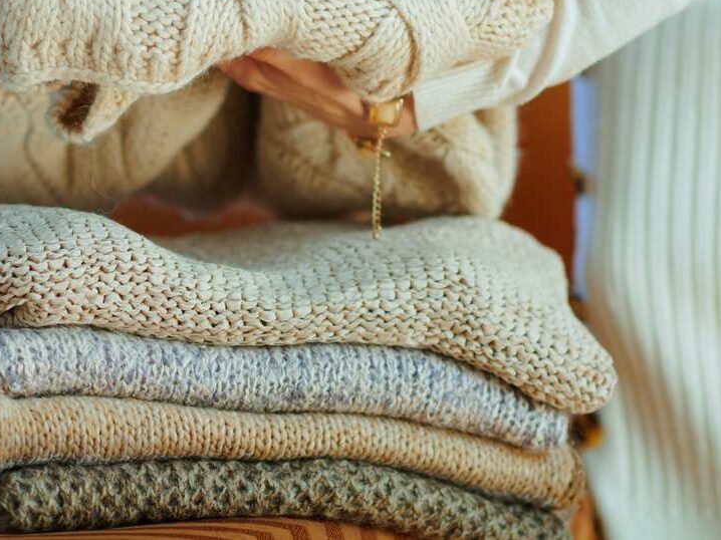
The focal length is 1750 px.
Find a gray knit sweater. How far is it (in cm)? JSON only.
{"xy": [196, 369], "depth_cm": 84.9}
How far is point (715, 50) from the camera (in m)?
1.017
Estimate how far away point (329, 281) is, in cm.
88.1
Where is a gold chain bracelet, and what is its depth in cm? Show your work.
Position in the image: (378, 147)
Edge pixels: (373, 238), (383, 103)
Apparent span = sqrt((383 - 373)^2 + (238 - 103)^2) = 135 px
True span: about 7.2 cm
Depth = focal length * true span / apparent span = 1750 * 7.2 / 135 = 93.3 cm
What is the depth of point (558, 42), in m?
0.922
